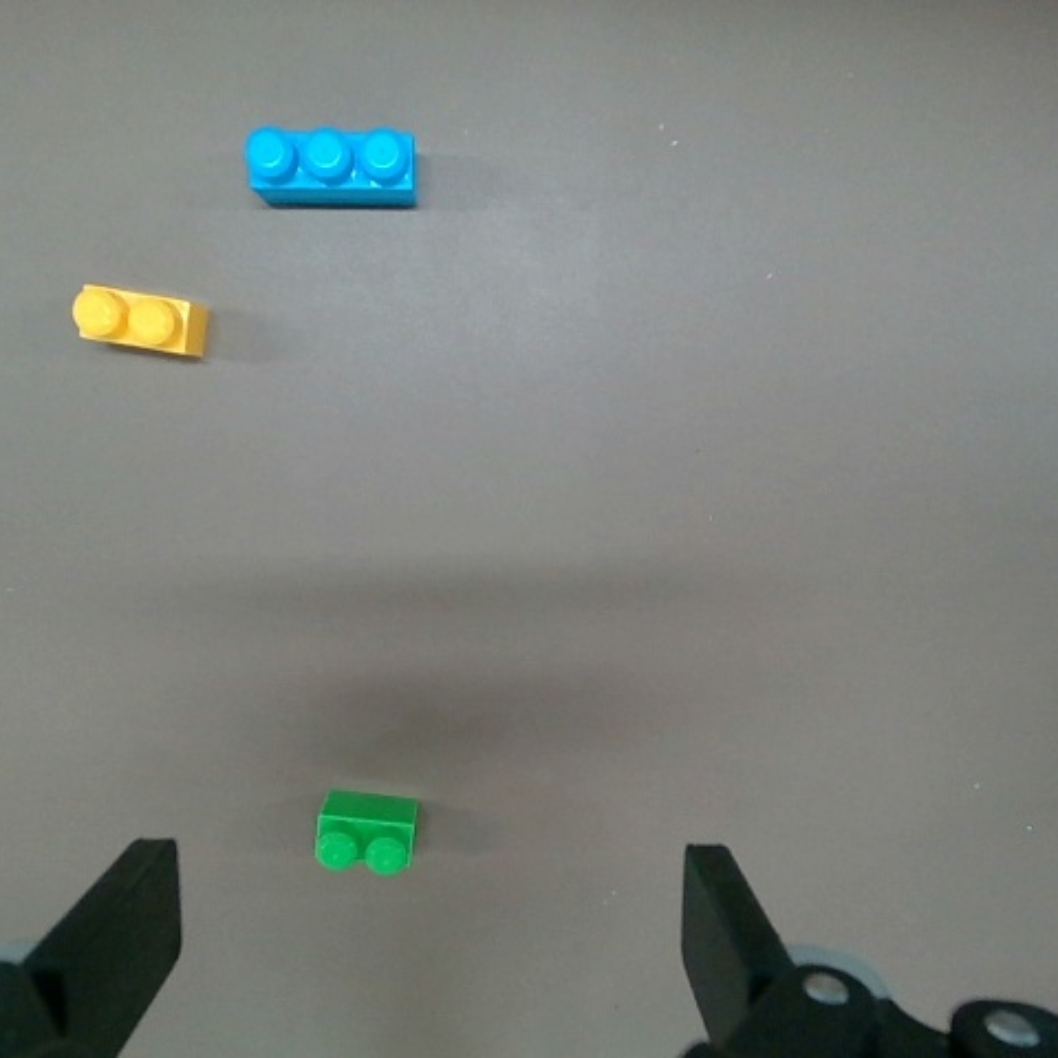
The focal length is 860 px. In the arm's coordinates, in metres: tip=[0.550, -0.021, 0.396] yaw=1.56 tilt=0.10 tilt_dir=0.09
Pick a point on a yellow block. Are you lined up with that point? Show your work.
Yellow block: pixel (142, 322)
Spot straight below the gripper: (467, 519)
Error right in the picture ≈ -0.182 m
Error up in the picture ≈ 0.126 m
Picture right, in the arm's axes = (cos(yaw), sin(yaw)) = (cos(1.56), sin(1.56)) = (0.011, 1.000)
Picture up, in the arm's axes = (-sin(yaw), cos(yaw)) = (-1.000, 0.011)
Move = error right × picture right + error up × picture up = -0.182 × (0.011, 1.000) + 0.126 × (-1.000, 0.011) = (-0.128, -0.181) m
Target = tip + move = (0.550, -0.021) + (-0.128, -0.181) = (0.422, -0.202) m
Length of the move = √((-0.128)² + (-0.181)²) = 0.222 m
Lined up (within 0.02 m)? 0.222 ≥ 0.02, so no
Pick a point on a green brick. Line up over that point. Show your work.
Green brick: pixel (369, 832)
Spot straight below the gripper: (467, 519)
Error right in the picture ≈ -0.070 m
Error up in the picture ≈ -0.201 m
Picture right, in the arm's axes = (cos(yaw), sin(yaw)) = (cos(1.56), sin(1.56)) = (0.011, 1.000)
Picture up, in the arm's axes = (-sin(yaw), cos(yaw)) = (-1.000, 0.011)
Move = error right × picture right + error up × picture up = -0.070 × (0.011, 1.000) + (-0.201) × (-1.000, 0.011) = (0.200, -0.072) m
Target = tip + move = (0.550, -0.021) + (0.200, -0.072) = (0.750, -0.093) m
Length of the move = √(0.200² + (-0.072)²) = 0.213 m
Lined up to begin with (within 0.02 m)? 0.213 ≥ 0.02, so no
